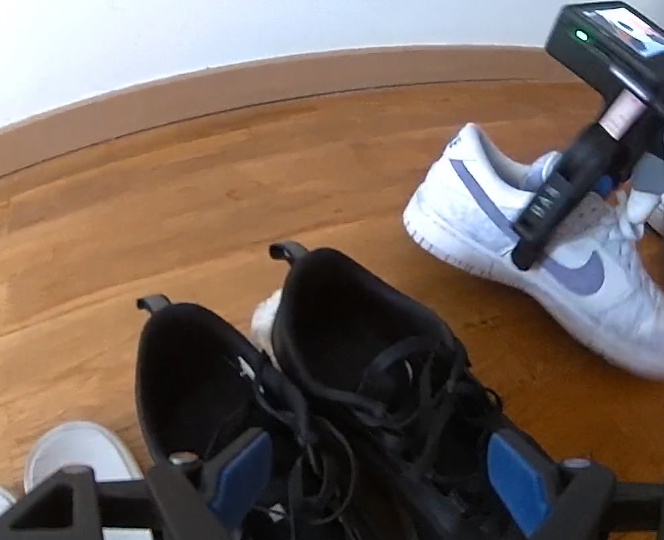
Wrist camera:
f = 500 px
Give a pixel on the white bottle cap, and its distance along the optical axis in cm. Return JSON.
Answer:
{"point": null, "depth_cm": null}
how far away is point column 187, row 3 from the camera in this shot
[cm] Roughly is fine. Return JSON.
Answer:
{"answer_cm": 50}
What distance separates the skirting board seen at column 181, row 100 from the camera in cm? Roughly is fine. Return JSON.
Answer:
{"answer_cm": 57}
